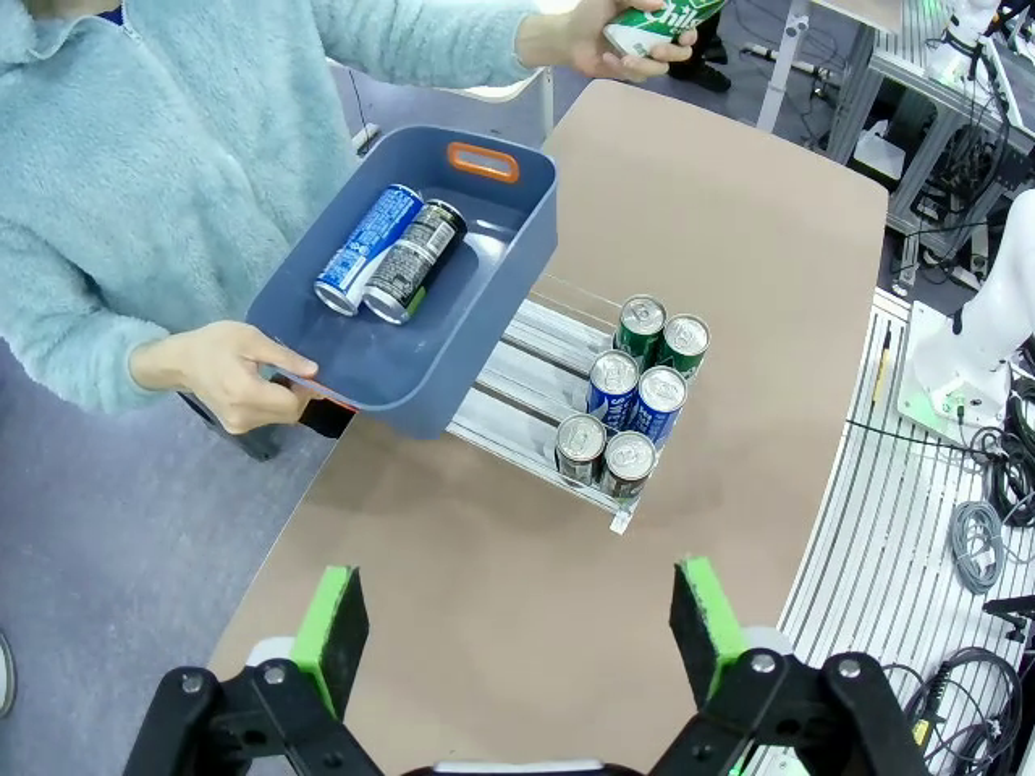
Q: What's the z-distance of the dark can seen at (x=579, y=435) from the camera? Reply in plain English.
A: From where the picture was taken, the dark can seen at (x=579, y=435) is about 58.9 centimeters away.
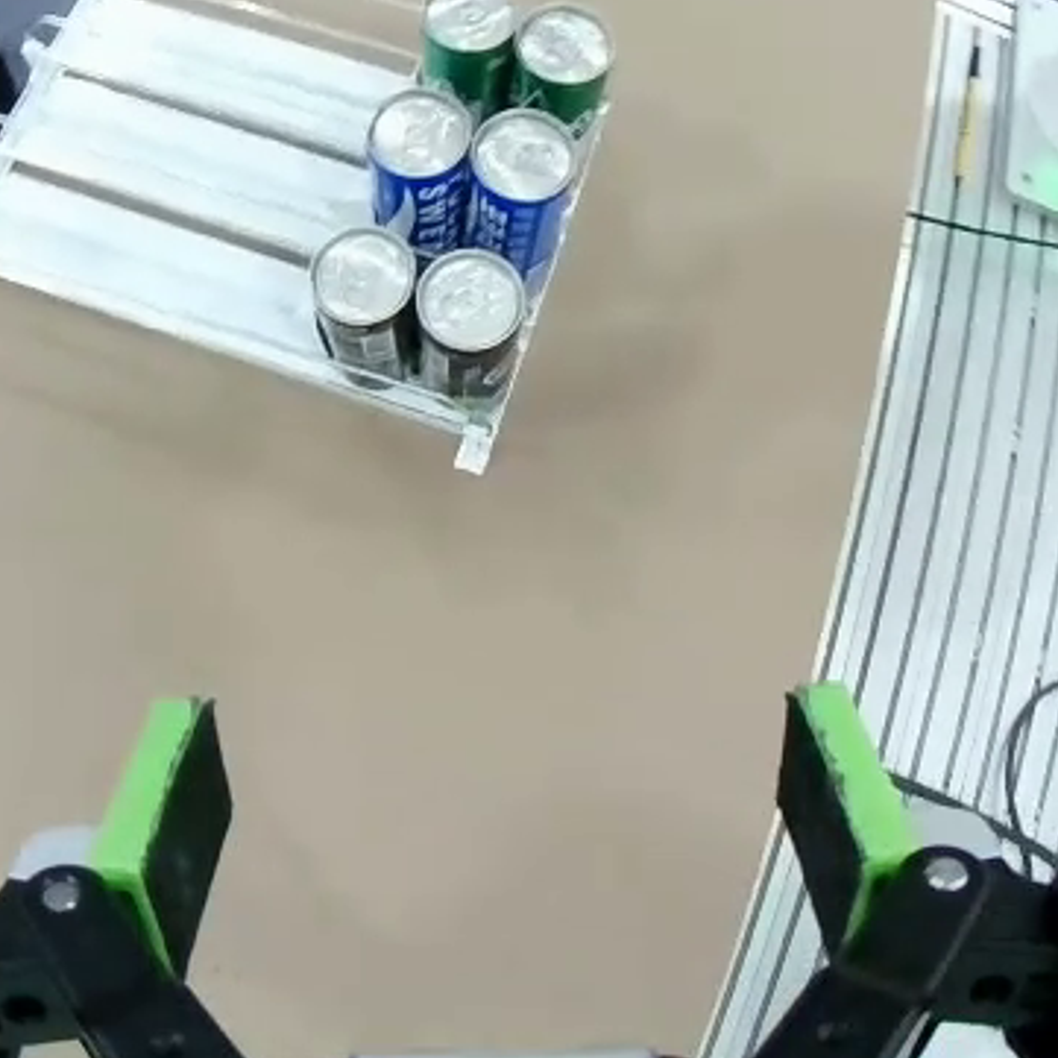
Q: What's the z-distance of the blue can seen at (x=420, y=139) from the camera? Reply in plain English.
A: From where the picture was taken, the blue can seen at (x=420, y=139) is about 50.7 centimeters away.
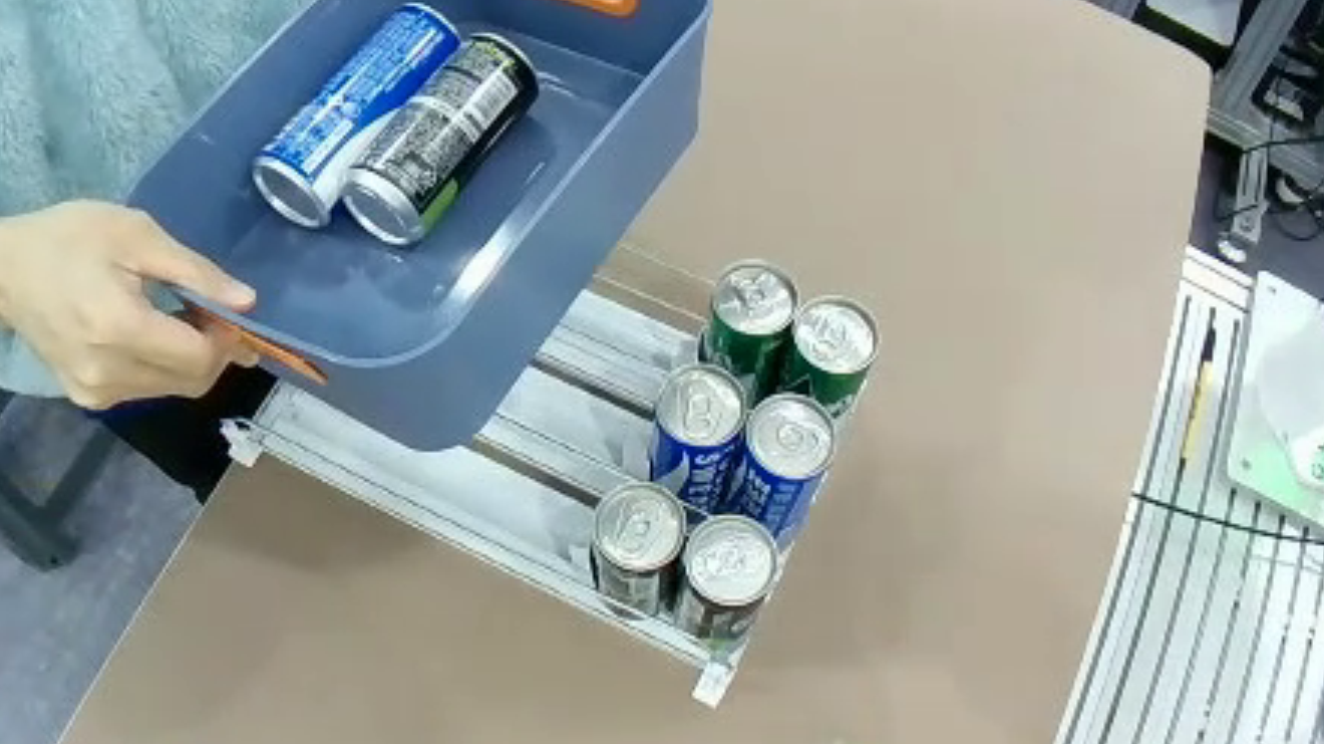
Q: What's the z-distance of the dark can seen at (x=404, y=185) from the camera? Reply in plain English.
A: From where the picture was taken, the dark can seen at (x=404, y=185) is about 51.2 centimeters away.
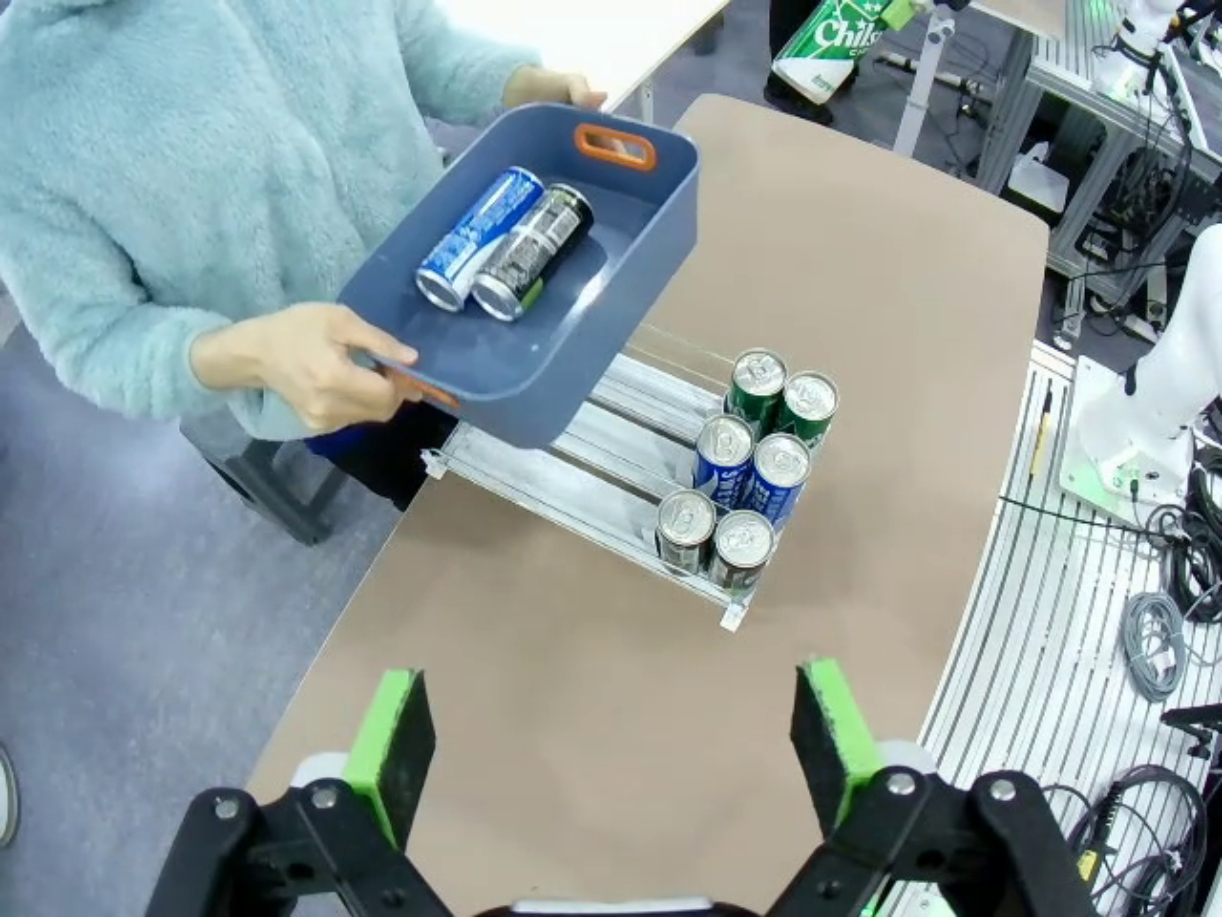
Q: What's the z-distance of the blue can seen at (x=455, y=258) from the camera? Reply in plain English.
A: From where the picture was taken, the blue can seen at (x=455, y=258) is about 53.0 centimeters away.
